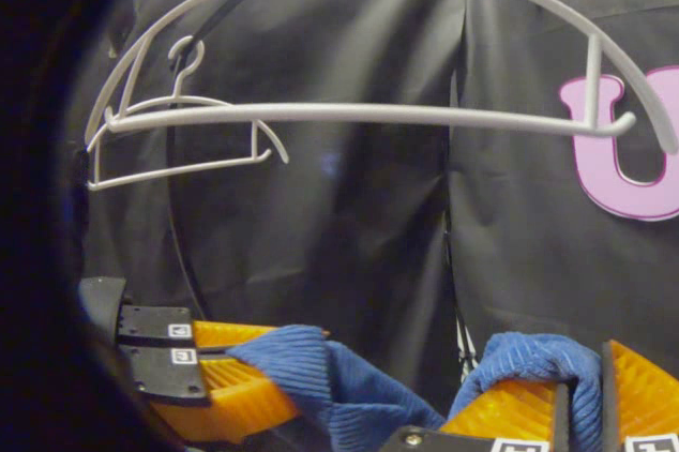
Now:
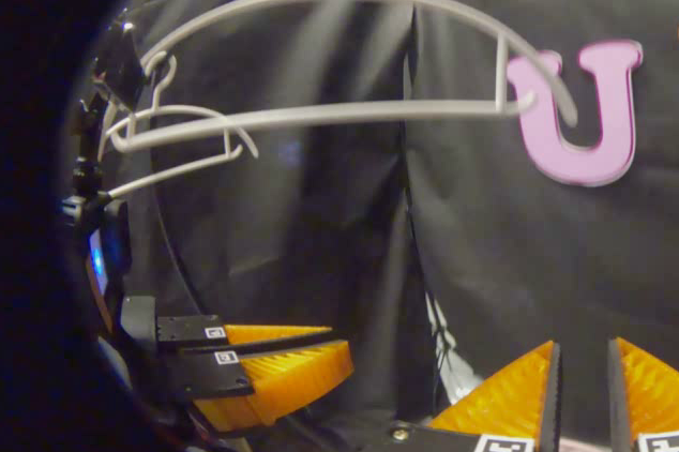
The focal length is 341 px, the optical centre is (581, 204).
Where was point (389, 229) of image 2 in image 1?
[425, 252]
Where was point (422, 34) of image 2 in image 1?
[472, 49]
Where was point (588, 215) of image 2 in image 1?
[642, 252]
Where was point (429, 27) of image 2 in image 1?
[480, 42]
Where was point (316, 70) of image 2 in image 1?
[360, 76]
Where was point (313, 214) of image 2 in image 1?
[343, 228]
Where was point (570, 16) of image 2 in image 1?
[635, 36]
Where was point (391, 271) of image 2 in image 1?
[423, 295]
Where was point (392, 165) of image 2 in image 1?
[433, 185]
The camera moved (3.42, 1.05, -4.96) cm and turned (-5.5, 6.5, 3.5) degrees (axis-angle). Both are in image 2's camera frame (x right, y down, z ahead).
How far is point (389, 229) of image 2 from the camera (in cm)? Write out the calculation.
Match in image 1: (425, 252)
Lens distortion: too large to triangulate
Depth by eye ≈ 78.1 cm
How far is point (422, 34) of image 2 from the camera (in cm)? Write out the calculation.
Match in image 1: (472, 49)
Lens distortion: too large to triangulate
Depth by eye ≈ 72.6 cm
